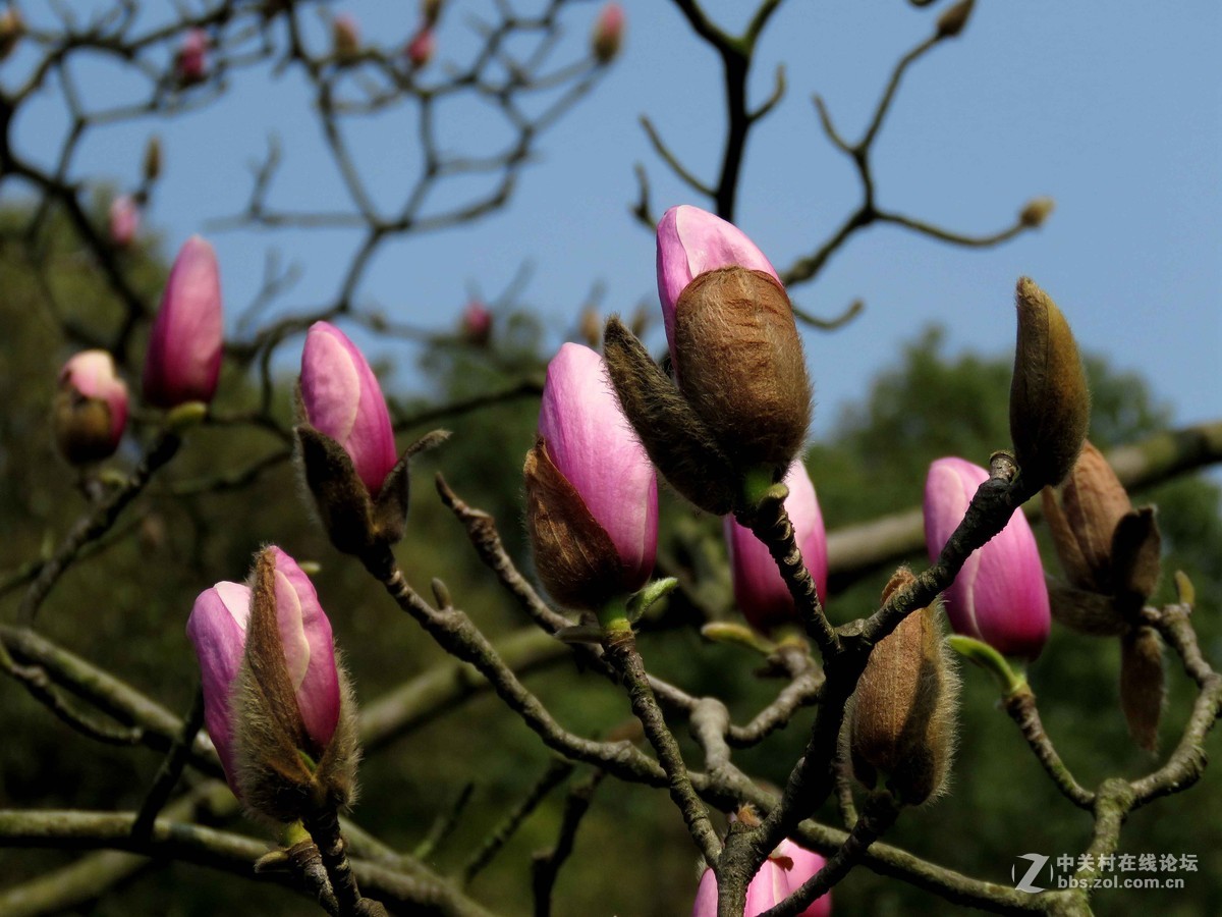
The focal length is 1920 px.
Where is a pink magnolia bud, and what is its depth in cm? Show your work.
Pixel: (588, 488)
Edges: (573, 343), (600, 603)
Size in pixels = sqrt((600 - 573)**2 + (603 - 343)**2) = 261 px
True size ~ 6.0 cm
Depth = focal length * true size / size in pixels = 1920 * 6.0 / 261 = 44.1 cm
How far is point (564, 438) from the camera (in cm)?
43.8
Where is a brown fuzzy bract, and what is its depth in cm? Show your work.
Pixel: (285, 723)
Edges: (256, 562), (304, 812)
Size in pixels = sqrt((304 - 256)**2 + (812 - 562)**2) = 255 px
True size ~ 5.4 cm
Depth = focal length * true size / size in pixels = 1920 * 5.4 / 255 = 40.7 cm
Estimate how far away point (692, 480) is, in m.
0.394
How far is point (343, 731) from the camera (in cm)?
42.1
